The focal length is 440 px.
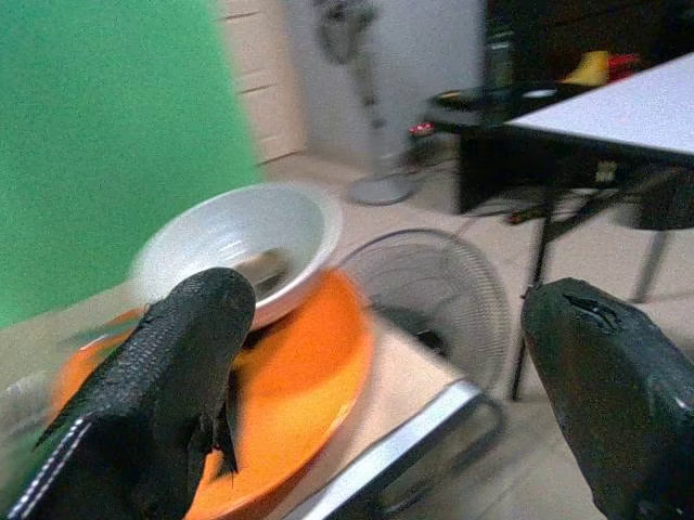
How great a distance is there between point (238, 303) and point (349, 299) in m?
0.241

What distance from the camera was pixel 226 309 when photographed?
0.281 feet

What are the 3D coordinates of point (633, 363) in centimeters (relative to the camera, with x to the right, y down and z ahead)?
(4.2, 1.5, 6.6)

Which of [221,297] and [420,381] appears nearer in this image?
[221,297]

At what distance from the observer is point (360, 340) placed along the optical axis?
30.1cm

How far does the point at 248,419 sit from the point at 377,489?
89mm

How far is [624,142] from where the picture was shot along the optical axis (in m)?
0.602

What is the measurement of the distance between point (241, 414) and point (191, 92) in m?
0.295

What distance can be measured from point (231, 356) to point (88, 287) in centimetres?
39.6

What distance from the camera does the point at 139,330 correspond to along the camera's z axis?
0.070m

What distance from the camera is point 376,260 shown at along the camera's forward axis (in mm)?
799

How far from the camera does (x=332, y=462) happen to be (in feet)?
0.798

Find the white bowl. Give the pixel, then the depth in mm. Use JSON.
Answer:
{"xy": [233, 238], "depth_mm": 369}

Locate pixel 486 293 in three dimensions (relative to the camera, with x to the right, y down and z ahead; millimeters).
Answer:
(268, 66, 879)

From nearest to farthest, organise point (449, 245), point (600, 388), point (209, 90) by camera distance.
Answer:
point (600, 388) < point (209, 90) < point (449, 245)

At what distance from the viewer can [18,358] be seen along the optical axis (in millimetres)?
369

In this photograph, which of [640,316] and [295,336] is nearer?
[640,316]

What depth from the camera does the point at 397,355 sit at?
0.301m
